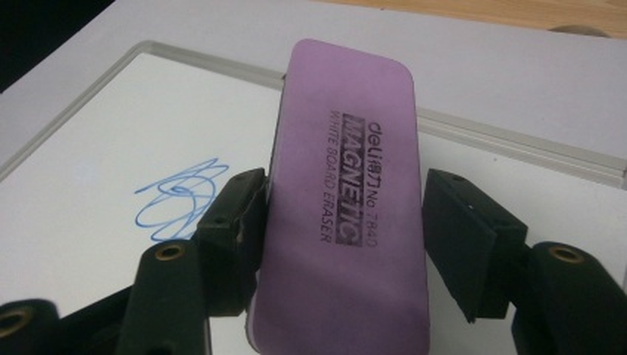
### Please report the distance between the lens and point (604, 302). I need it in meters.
0.052 m.

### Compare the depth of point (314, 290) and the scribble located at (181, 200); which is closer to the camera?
Point (314, 290).

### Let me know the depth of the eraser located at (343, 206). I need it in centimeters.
8.9 cm.

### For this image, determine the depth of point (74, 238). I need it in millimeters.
230 mm.

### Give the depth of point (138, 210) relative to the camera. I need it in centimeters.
22.7 cm.

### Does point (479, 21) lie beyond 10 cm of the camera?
Yes.

